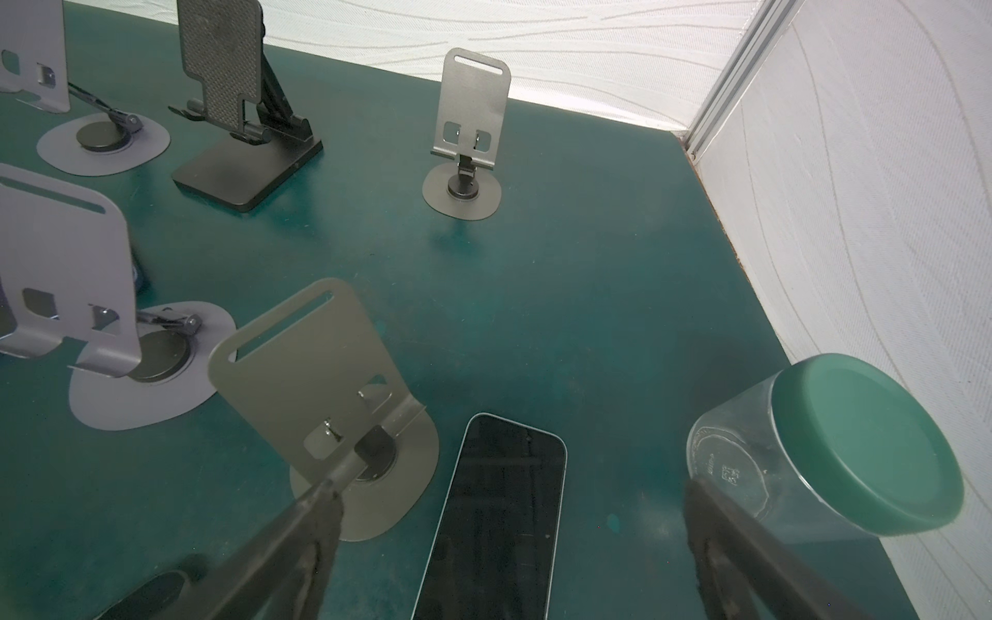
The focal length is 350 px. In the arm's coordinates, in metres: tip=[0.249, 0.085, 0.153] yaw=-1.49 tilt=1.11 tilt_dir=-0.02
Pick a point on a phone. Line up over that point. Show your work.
Phone: pixel (487, 573)
Where the gripper would land: (462, 540)
Gap right in the image ≈ 0.016 m
Gap up in the image ≈ -0.015 m
Image right, in the arm's axes = (cos(yaw), sin(yaw)) = (cos(-1.49), sin(-1.49)) = (0.081, -0.997)
Image up, in the arm's axes = (-sin(yaw), cos(yaw)) = (0.997, 0.081)
Move = gap right · image right + gap up · image up = 0.016 · (0.081, -0.997) + (-0.015) · (0.997, 0.081) = (-0.014, -0.017) m
Target = tip + move = (0.249, 0.085) + (-0.014, -0.017) = (0.235, 0.068) m
Distance to move = √((-0.014)² + (-0.017)²) = 0.022 m
Lined up before the move (within 0.02 m)? 0.022 ≥ 0.02, so no
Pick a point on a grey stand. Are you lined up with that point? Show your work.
Grey stand: pixel (315, 386)
Where the gripper would land: (462, 540)
Gap right in the image ≈ -0.075 m
Gap up in the image ≈ 0.046 m
Image right, in the arm's axes = (cos(yaw), sin(yaw)) = (cos(-1.49), sin(-1.49)) = (0.081, -0.997)
Image up, in the arm's axes = (-sin(yaw), cos(yaw)) = (0.997, 0.081)
Move = gap right · image right + gap up · image up = -0.075 · (0.081, -0.997) + 0.046 · (0.997, 0.081) = (0.040, 0.079) m
Target = tip + move = (0.249, 0.085) + (0.040, 0.079) = (0.289, 0.164) m
Distance to move = √(0.040² + 0.079²) = 0.089 m
Lined up (within 0.02 m)? 0.089 ≥ 0.02, so no
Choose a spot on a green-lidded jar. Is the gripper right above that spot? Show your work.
Green-lidded jar: pixel (824, 448)
Where the gripper would land: (462, 540)
Gap right in the image ≈ 0.162 m
Gap up in the image ≈ 0.028 m
Image right, in the arm's axes = (cos(yaw), sin(yaw)) = (cos(-1.49), sin(-1.49)) = (0.081, -0.997)
Image up, in the arm's axes = (-sin(yaw), cos(yaw)) = (0.997, 0.081)
Move = gap right · image right + gap up · image up = 0.162 · (0.081, -0.997) + 0.028 · (0.997, 0.081) = (0.041, -0.159) m
Target = tip + move = (0.249, 0.085) + (0.041, -0.159) = (0.290, -0.074) m
Distance to move = √(0.041² + (-0.159)²) = 0.164 m
Lined up (within 0.02 m)? 0.164 ≥ 0.02, so no
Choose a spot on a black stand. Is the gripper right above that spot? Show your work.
Black stand: pixel (235, 173)
Where the gripper would land: (462, 540)
Gap right in the image ≈ -0.226 m
Gap up in the image ≈ 0.262 m
Image right, in the arm's axes = (cos(yaw), sin(yaw)) = (cos(-1.49), sin(-1.49)) = (0.081, -0.997)
Image up, in the arm's axes = (-sin(yaw), cos(yaw)) = (0.997, 0.081)
Move = gap right · image right + gap up · image up = -0.226 · (0.081, -0.997) + 0.262 · (0.997, 0.081) = (0.243, 0.247) m
Target = tip + move = (0.249, 0.085) + (0.243, 0.247) = (0.492, 0.332) m
Distance to move = √(0.243² + 0.247²) = 0.346 m
Lined up (within 0.02 m)? 0.346 ≥ 0.02, so no
